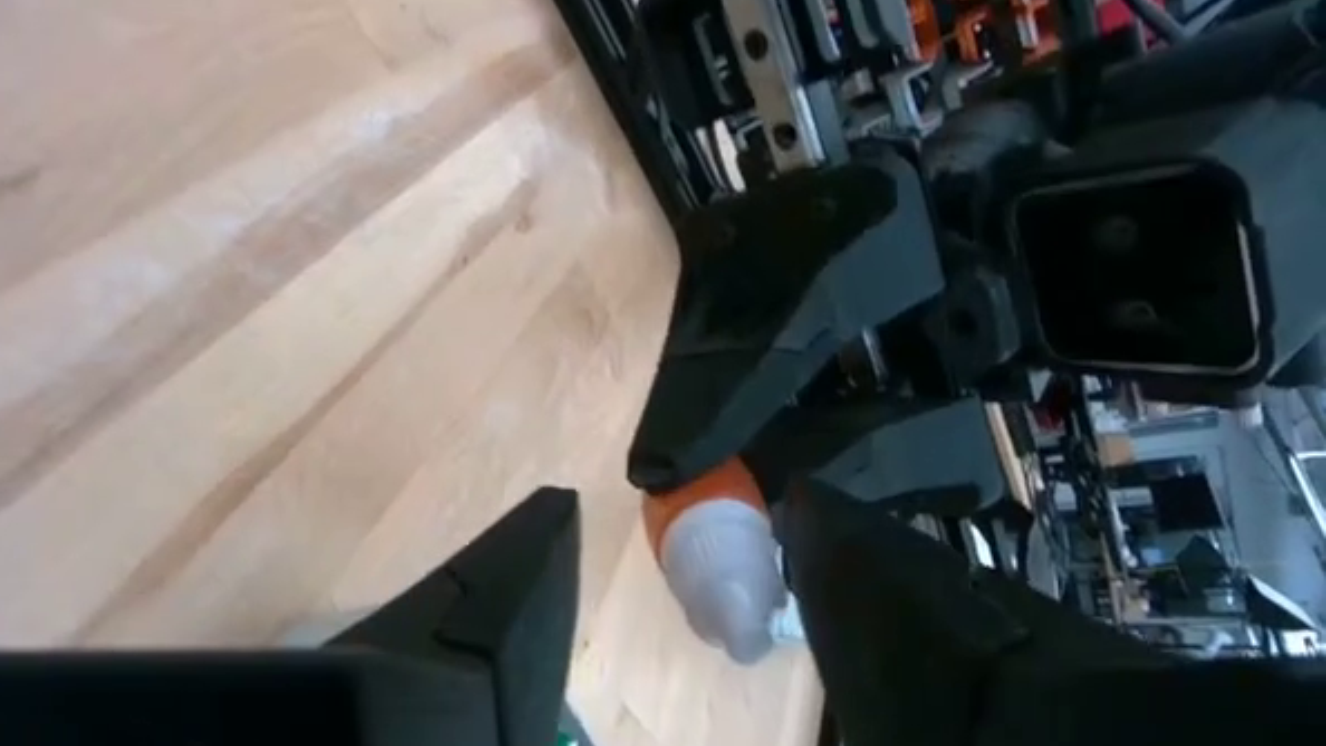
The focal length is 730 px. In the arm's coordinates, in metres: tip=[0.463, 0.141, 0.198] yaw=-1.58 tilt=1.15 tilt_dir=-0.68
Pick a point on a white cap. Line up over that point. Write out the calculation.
White cap: at (724, 581)
Spot straight below the gripper: (117, 603)
Gap right in the image ~ 0.005 m
Gap up in the image ~ -0.011 m, ignoring height (the point only appears above the landing spot because of the viewpoint)
Image right, in the arm's axes = (cos(yaw), sin(yaw)) = (cos(-1.58), sin(-1.58)) = (-0.009, -1.000)
Image up, in the arm's axes = (-sin(yaw), cos(yaw)) = (1.000, -0.009)
Move = gap right * image right + gap up * image up = 0.005 * (-0.009, -1.000) + (-0.011) * (1.000, -0.009) = (-0.011, -0.005) m
Target = tip + move = (0.463, 0.141) + (-0.011, -0.005) = (0.452, 0.136) m
Distance to move = sqrt((-0.011)**2 + (-0.005)**2) = 0.012 m
Already lined up (within 0.02 m)? 0.012 < 0.02, so yes
